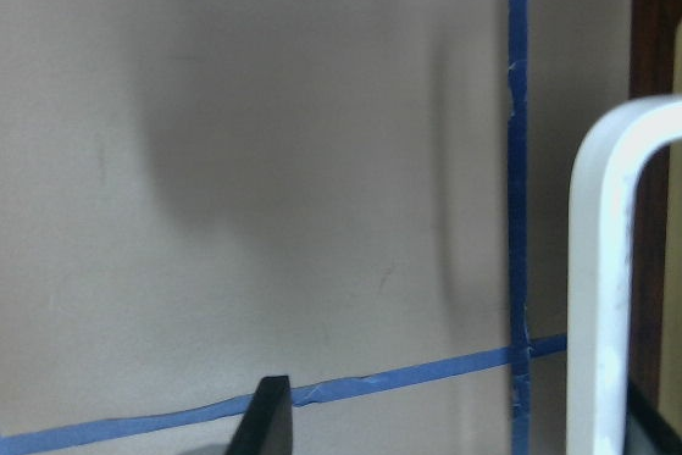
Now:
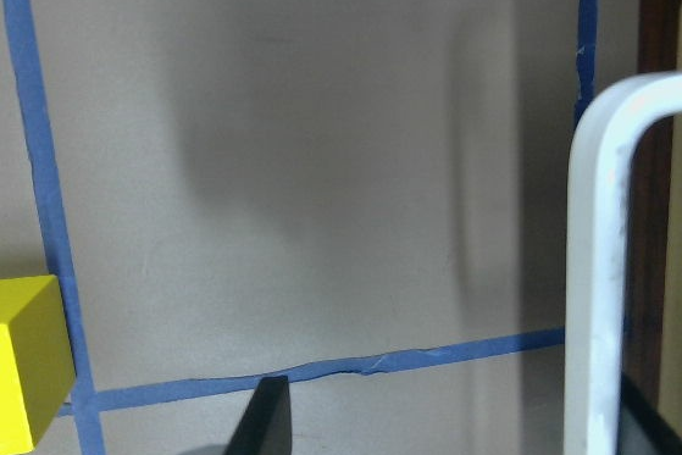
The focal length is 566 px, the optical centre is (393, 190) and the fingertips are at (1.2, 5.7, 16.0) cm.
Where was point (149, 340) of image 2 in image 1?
[60, 380]
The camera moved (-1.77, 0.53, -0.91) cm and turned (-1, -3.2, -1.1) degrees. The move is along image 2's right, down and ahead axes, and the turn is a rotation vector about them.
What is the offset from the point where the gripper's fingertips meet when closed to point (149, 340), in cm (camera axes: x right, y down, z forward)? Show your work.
Match in image 1: (60, 380)
Lens distortion: small
Without the rotation = (60, 380) rotated by (1, 3.2, 1.1) degrees = (100, 358)
Shift in x = 100 − 149 = -49 px
Pixels from centre = 100 − 393 = -293 px
Depth = (focal length × move right − pixels from centre × move ahead) ÷ shift = (566 × (-1.77) − (-293) × (-0.91)) ÷ (-49) = (-1001.82 − 266.63) ÷ (-49) = -1268.45 ÷ (-49) = 25.9 cm
Right of the camera = (x − centre x) × depth ÷ focal length = (149 − 393) × 25.9 ÷ 566 = -11.2 cm
Down from the camera = (y − centre y) × depth ÷ focal length = (340 − 190) × 25.9 ÷ 566 = 6.9 cm
From the fingertips = (right, down, depth) − fingertips = (-11.2, 6.9, 25.9) − (1.2, 5.7, 16.0) = (-12.4, 1.2, 9.9) cm
Between the fingers? no
